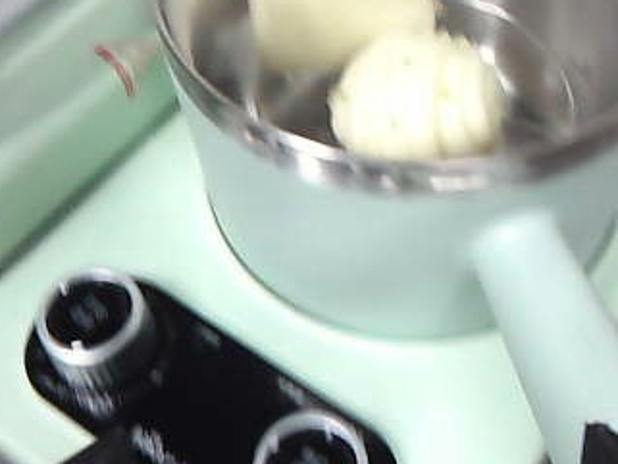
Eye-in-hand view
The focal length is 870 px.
From the lens, pixel (203, 89) is about 232 millimetres away.
From the lens, pixel (291, 295) is about 286 millimetres away.
From the lens, pixel (389, 122) is about 257 millimetres away.
From the lens, pixel (251, 51) is about 297 millimetres away.
From the lens, pixel (128, 106) is about 322 millimetres away.
